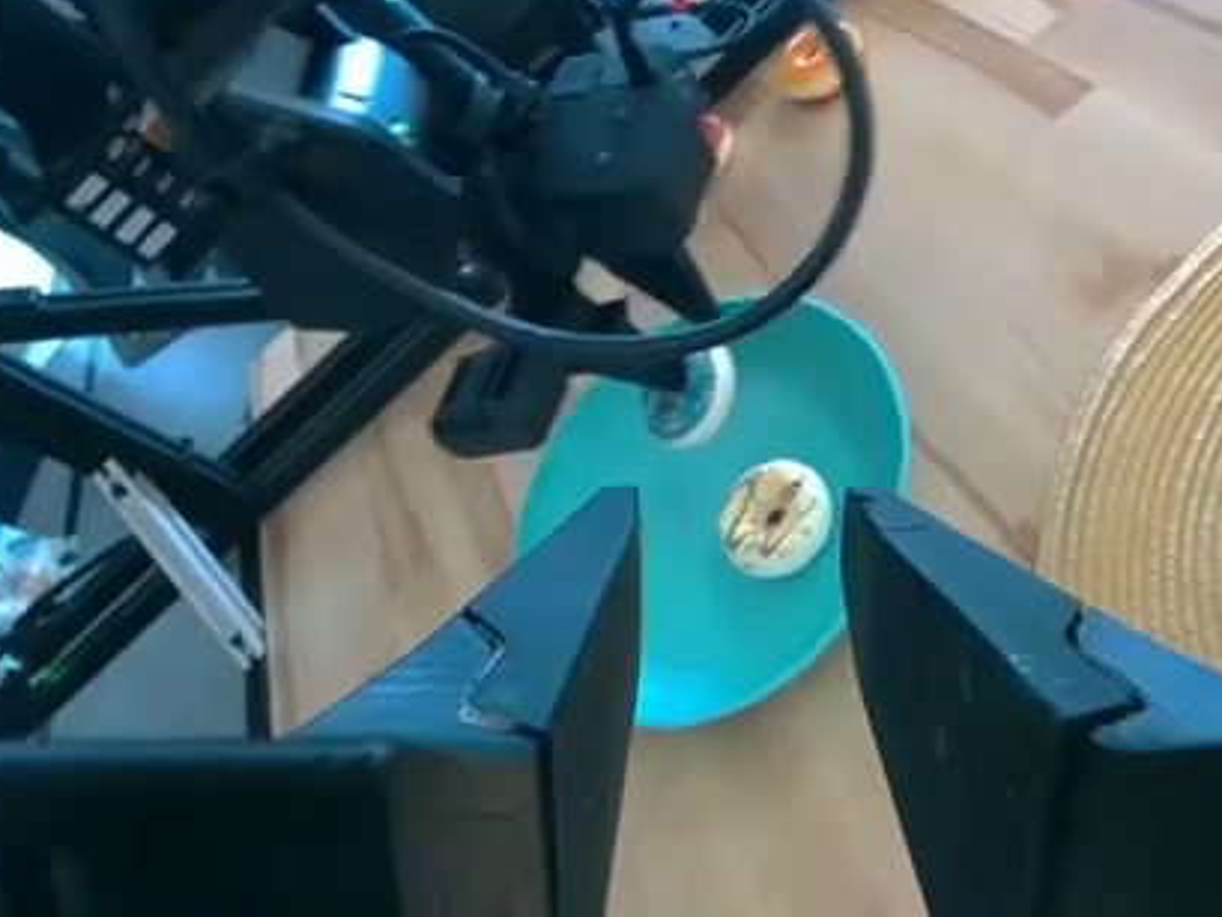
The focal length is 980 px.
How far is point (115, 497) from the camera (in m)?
0.59
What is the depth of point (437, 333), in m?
0.62
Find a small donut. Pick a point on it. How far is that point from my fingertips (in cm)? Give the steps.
Where the fingertips would meet: at (763, 545), depth ≈ 10.9 cm
Small donut: at (775, 518), depth ≈ 38.6 cm
Forward = object depth - fingertip depth = 38.6 - 10.9 = 27.7 cm
Right of the fingertips ≈ 3.2 cm
Down from the fingertips ≈ 3.6 cm
Total distance = sqrt(forward^2 + right^2 + down^2) = sqrt(27.7^2 + 3.2^2 + 3.6^2) = 28.1 cm
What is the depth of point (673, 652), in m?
0.40
